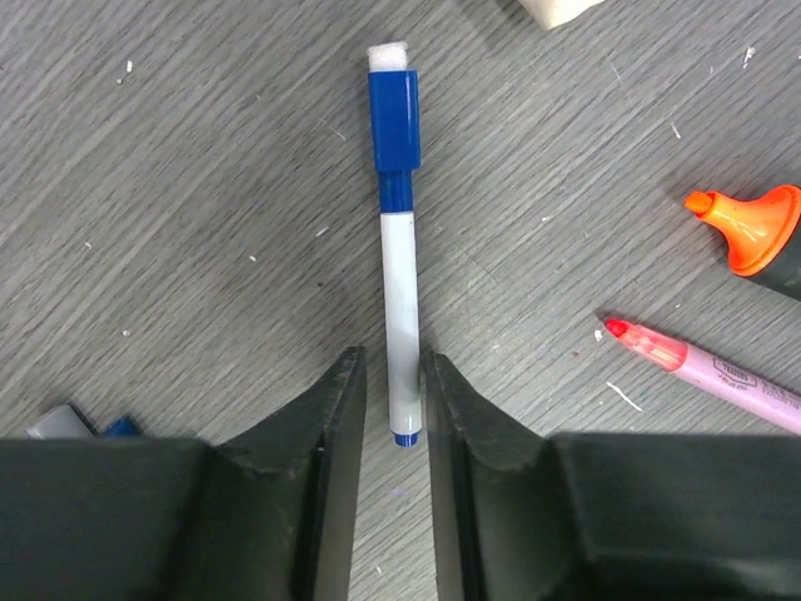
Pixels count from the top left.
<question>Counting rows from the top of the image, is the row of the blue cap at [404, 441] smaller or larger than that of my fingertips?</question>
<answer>larger</answer>
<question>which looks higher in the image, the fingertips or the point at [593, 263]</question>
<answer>the point at [593, 263]</answer>
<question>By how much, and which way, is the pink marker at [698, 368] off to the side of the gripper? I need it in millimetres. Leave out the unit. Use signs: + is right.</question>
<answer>93</answer>
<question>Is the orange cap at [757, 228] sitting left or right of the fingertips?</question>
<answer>right</answer>
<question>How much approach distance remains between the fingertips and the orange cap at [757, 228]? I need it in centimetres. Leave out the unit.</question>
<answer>1.7</answer>
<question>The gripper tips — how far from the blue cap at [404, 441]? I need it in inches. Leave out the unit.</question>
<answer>1.0</answer>
